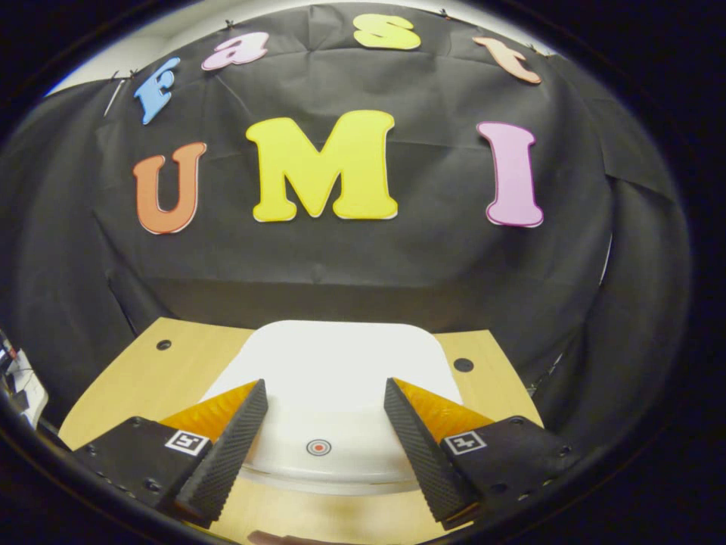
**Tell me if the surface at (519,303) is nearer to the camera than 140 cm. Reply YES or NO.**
YES

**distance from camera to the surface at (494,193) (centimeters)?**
48.3 cm

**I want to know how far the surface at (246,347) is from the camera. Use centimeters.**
21.5 cm

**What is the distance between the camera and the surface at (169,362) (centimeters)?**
46.8 cm

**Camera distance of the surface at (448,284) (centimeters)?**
59.8 cm

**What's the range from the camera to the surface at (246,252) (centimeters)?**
57.9 cm

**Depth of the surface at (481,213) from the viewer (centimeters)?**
51.0 cm

